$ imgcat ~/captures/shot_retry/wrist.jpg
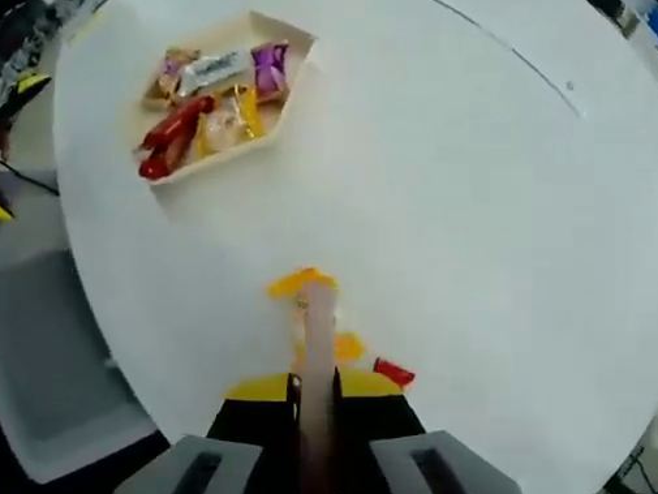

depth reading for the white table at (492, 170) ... 20 cm.
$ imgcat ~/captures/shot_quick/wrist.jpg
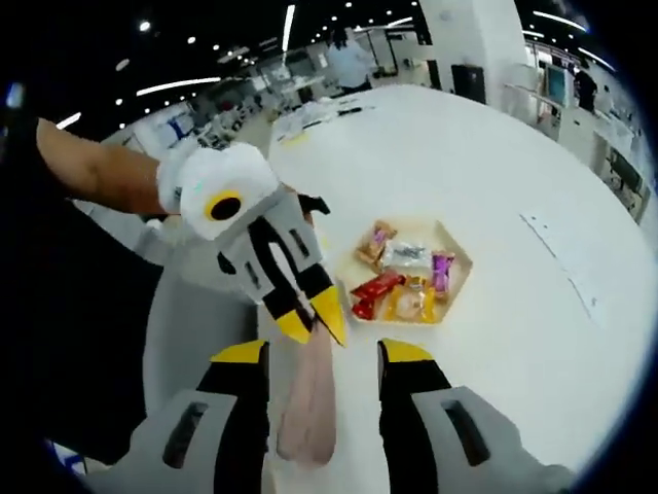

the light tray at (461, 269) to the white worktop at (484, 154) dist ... 45 cm.
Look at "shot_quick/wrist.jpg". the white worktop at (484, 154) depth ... 48 cm.
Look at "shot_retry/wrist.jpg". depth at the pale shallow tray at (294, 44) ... 22 cm.
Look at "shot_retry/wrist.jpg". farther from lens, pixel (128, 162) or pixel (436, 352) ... Pixel (128, 162).
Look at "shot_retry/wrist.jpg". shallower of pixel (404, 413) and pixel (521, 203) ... Pixel (404, 413).
